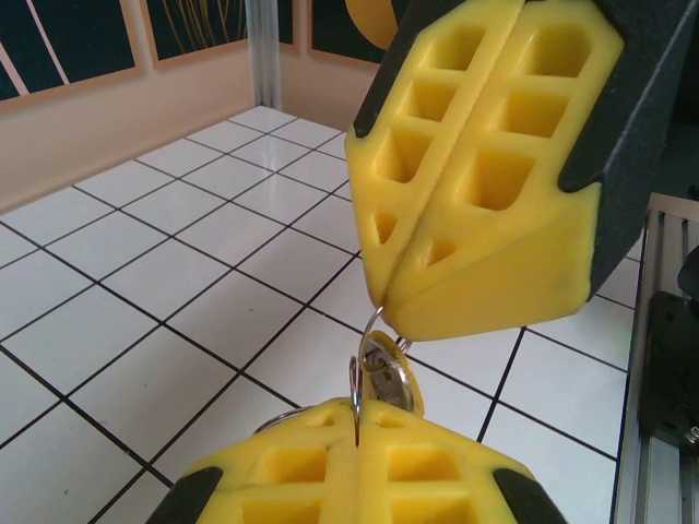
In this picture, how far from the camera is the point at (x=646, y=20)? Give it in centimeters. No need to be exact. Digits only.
7
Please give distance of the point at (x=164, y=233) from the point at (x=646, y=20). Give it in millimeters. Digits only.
531
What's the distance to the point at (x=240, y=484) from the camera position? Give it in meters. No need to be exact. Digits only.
0.06
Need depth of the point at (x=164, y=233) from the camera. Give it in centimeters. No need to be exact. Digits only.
52
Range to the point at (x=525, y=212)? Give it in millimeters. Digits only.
68
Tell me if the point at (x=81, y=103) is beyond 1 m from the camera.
no
